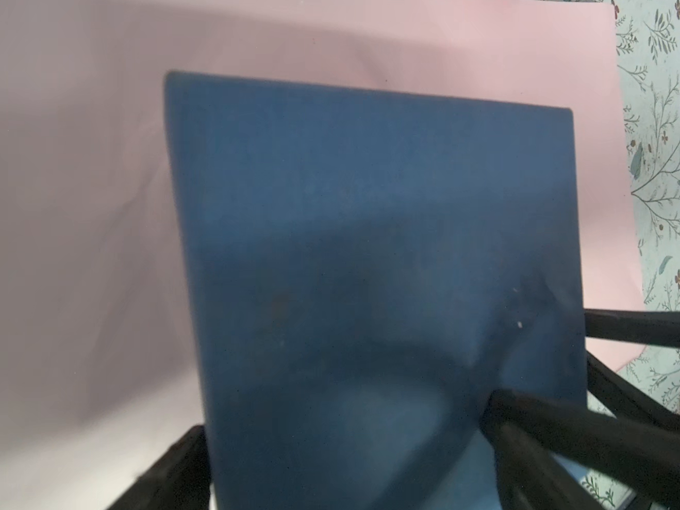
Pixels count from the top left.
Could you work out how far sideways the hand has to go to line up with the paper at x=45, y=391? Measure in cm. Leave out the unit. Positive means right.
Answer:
-10.2
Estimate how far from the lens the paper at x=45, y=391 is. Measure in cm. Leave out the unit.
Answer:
11.4
